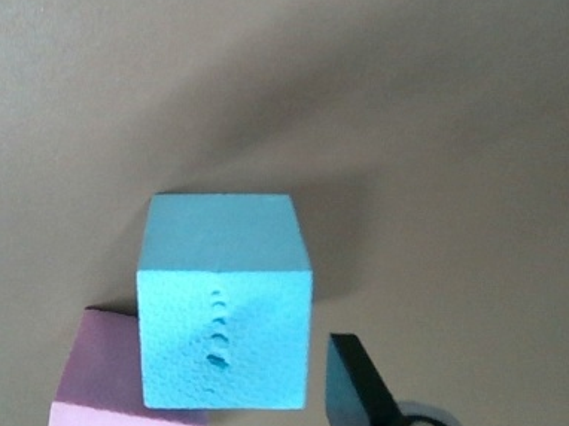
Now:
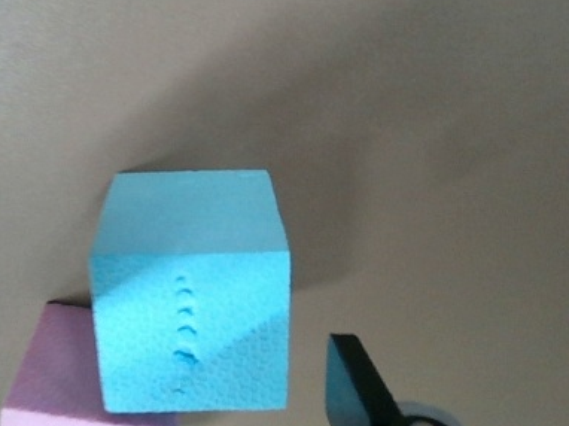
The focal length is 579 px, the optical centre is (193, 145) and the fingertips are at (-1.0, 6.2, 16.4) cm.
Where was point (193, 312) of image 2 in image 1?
[225, 322]
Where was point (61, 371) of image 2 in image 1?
[102, 370]
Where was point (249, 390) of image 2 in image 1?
[272, 392]
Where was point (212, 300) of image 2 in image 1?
[242, 312]
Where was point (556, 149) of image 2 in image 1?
[552, 172]
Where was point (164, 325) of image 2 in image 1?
[199, 332]
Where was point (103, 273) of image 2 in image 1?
[148, 286]
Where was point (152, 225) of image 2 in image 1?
[190, 244]
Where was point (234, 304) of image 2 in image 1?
[261, 316]
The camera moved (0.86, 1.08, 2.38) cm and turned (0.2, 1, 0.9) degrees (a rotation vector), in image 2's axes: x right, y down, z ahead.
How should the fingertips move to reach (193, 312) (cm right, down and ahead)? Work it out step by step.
Match in image 1: (225, 322)
Lens distortion: small
Corrected for the turn = (225, 322) rotated by (-0.2, -1, -0.9) degrees = (218, 324)
Shift in x = 218 - 193 = 25 px
Pixels from centre = 218 - 193 = 25 px
Depth = (focal length * move right - pixels from centre * move ahead) / shift = (579 * 0.86 - 25 * 2.38) / 25 = (497.94 - 59.5) / 25 = 438.44 / 25 = 17.5 cm
Right of the camera = (x - centre x) * depth / focal length = (193 - 193) * 17.5 / 579 = 0.0 cm
Down from the camera = (y - centre y) * depth / focal length = (312 - 145) * 17.5 / 579 = 5.0 cm
From the fingertips = (right, down, depth) - fingertips = (0.0, 5.0, 17.5) - (-1.0, 6.2, 16.4) = (1.0, -1.2, 1.1) cm
If I closed now, would that point be between the fingertips? maybe
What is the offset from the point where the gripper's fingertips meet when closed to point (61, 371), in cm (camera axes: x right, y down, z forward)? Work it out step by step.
Match in image 1: (102, 370)
Lens distortion: small
Corrected for the turn = (102, 370) rotated by (-0.2, -1, -0.9) degrees = (95, 374)
Shift in x = 95 - 61 = 34 px
Pixels from centre = 95 - 193 = -98 px
Depth = (focal length * move right - pixels from centre * move ahead) / shift = (579 * 0.86 - (-98) * 2.38) / 34 = (497.94 - (-233.24)) / 34 = 731.18 / 34 = 21.5 cm
Right of the camera = (x - centre x) * depth / focal length = (61 - 193) * 21.5 / 579 = -4.9 cm
Down from the camera = (y - centre y) * depth / focal length = (371 - 145) * 21.5 / 579 = 8.4 cm
From the fingertips = (right, down, depth) - fingertips = (-4.9, 8.4, 21.5) - (-1.0, 6.2, 16.4) = (-3.9, 2.2, 5.1) cm
If I closed now, would that point be between the fingertips? no
